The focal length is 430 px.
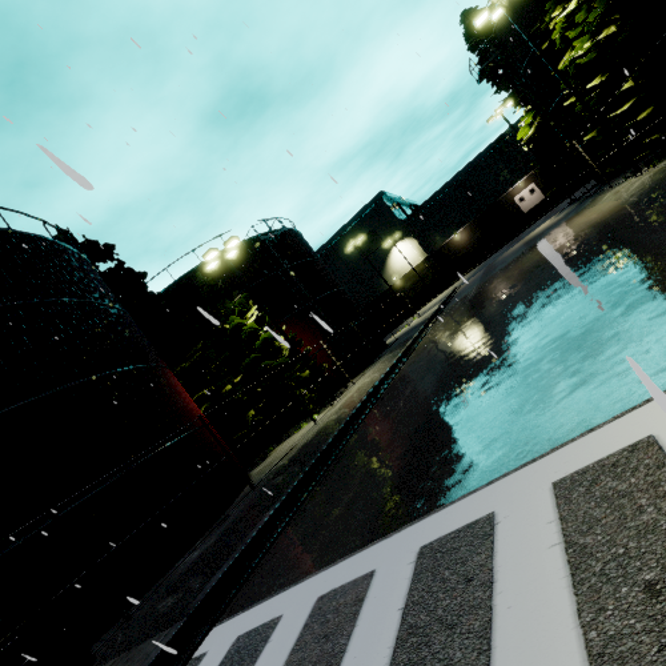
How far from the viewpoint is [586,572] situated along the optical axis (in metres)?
2.50

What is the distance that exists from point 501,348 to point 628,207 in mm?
8769

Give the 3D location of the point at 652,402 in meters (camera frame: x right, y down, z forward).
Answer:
(2.67, 0.58, 3.46)

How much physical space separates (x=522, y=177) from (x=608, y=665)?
188 feet

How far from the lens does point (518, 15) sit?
78.6ft

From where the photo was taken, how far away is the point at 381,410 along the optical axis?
11783 mm

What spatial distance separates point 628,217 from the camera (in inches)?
456

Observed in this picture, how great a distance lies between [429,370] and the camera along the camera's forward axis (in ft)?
39.6

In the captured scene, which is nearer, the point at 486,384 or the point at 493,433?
the point at 493,433

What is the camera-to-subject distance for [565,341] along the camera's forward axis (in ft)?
20.5

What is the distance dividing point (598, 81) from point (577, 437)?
66.1 feet

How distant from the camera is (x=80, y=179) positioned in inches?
54.2

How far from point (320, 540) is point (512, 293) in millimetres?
10951

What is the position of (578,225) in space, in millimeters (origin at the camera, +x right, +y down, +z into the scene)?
(10749, -4670, 18018)

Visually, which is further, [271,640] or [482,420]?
[482,420]

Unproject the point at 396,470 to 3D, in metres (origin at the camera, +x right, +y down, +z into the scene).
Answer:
(0.98, 2.10, 6.50)

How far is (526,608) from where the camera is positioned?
258cm

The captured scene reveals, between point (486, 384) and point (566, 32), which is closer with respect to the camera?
point (486, 384)

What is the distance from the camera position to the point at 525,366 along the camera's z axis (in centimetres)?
652

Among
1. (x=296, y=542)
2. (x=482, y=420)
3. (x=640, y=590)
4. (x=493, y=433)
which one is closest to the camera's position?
(x=640, y=590)

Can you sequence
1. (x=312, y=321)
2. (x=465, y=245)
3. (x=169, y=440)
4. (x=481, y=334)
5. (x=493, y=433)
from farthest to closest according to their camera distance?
(x=465, y=245) > (x=312, y=321) > (x=169, y=440) > (x=481, y=334) > (x=493, y=433)

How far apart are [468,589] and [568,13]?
22.2 m

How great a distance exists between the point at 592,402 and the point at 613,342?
1.33m
